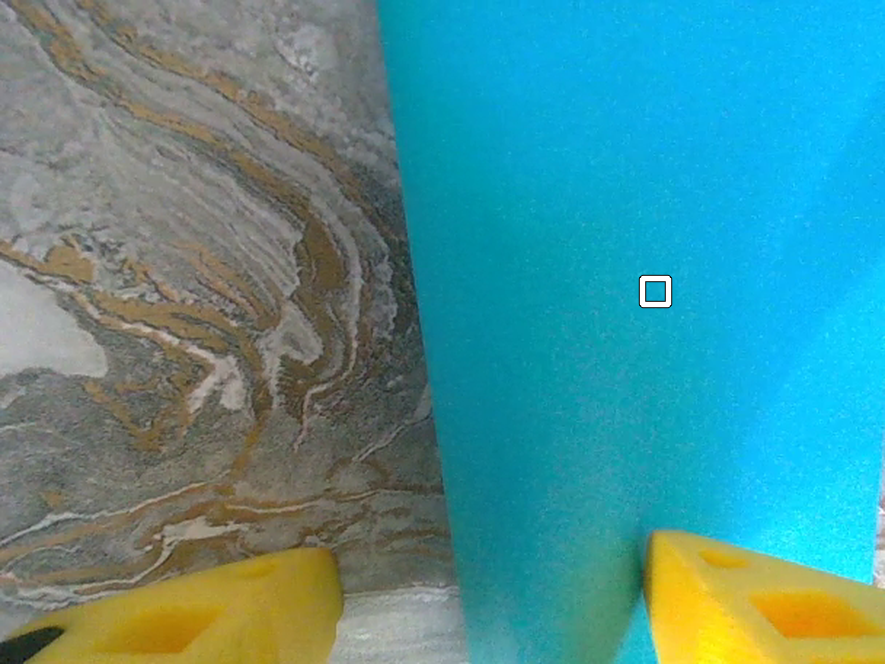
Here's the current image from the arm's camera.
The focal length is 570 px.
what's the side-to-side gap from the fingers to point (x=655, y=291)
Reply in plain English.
About 1.1 in to the right.
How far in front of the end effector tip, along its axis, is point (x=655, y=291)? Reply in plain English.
Looks like 0.8 in.
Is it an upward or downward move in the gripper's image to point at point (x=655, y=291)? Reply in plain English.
Up, in its own frame.
